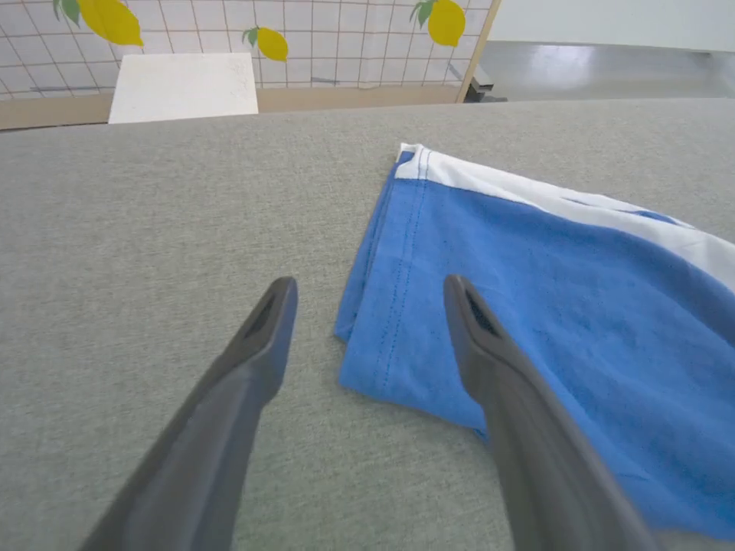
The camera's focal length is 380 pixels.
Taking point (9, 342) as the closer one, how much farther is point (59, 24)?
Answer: 38.7 cm.
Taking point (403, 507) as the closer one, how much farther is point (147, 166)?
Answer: 7.9 cm.
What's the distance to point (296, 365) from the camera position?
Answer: 16.8 cm.
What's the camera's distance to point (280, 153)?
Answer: 24.6 cm.
